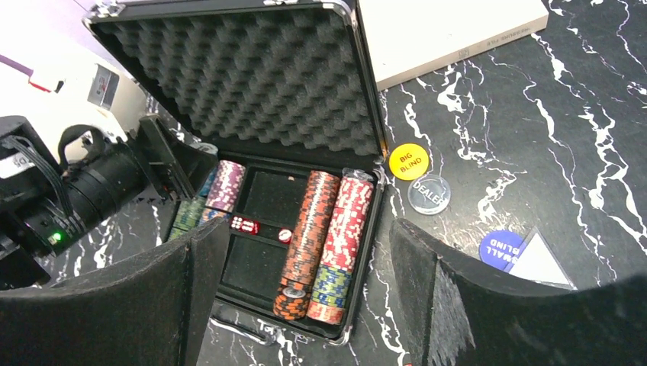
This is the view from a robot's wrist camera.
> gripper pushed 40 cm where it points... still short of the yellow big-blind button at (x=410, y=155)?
no
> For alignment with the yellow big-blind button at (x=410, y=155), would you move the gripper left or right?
right
